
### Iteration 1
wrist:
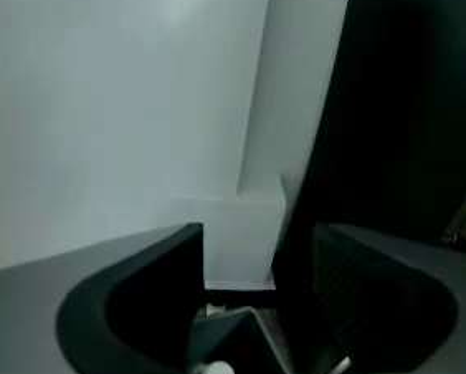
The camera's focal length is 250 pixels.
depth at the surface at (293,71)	45 cm
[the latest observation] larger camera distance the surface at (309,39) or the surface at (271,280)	The surface at (271,280)

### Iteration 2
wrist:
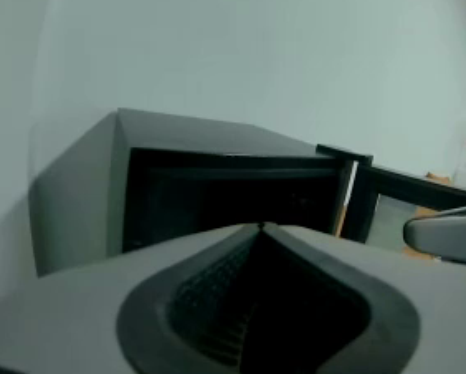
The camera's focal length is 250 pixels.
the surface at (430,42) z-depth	103 cm

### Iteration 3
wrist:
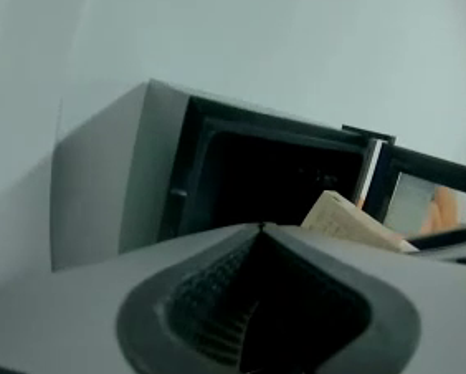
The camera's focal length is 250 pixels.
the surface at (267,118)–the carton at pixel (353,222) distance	17 cm
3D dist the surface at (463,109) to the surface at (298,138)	211 cm
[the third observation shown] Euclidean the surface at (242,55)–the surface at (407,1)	92 cm

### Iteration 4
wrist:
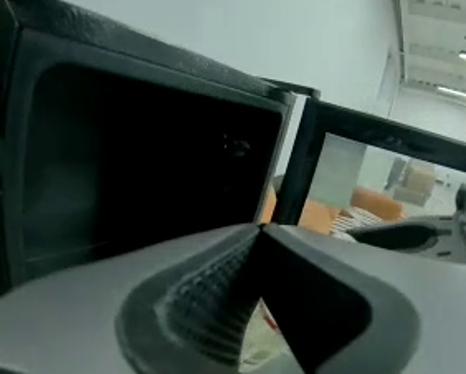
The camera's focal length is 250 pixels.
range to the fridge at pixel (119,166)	51 cm
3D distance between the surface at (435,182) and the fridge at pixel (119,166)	58 cm
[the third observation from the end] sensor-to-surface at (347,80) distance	82 cm
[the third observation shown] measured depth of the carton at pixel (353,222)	22 cm
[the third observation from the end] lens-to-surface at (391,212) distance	40 cm
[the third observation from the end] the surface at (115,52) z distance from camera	47 cm
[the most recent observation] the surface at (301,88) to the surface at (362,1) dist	182 cm
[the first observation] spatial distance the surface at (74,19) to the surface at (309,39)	43 cm
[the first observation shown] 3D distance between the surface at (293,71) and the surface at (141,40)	30 cm
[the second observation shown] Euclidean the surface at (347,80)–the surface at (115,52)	79 cm
